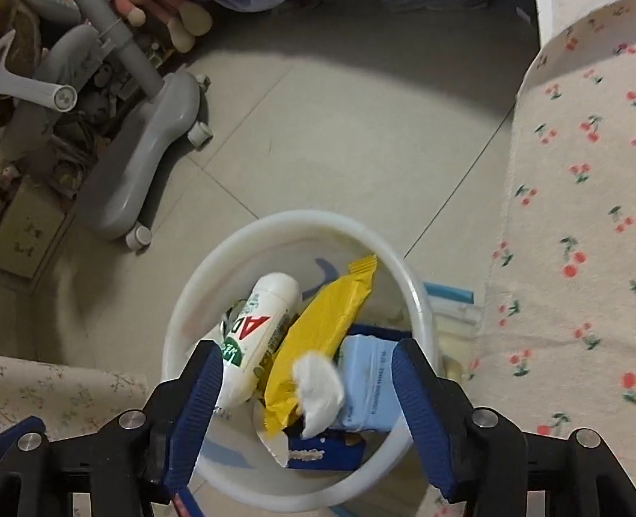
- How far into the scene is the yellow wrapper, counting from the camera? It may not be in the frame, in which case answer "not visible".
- About 20.9 cm from the camera.
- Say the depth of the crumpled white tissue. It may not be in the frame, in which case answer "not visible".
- 17.9 cm.
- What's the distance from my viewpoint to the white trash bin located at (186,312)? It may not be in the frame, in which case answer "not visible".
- The depth is 25.5 cm.
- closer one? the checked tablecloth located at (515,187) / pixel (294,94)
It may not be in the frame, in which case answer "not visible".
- not visible
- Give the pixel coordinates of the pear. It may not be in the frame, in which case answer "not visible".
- not visible
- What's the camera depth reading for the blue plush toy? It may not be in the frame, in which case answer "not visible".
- not visible
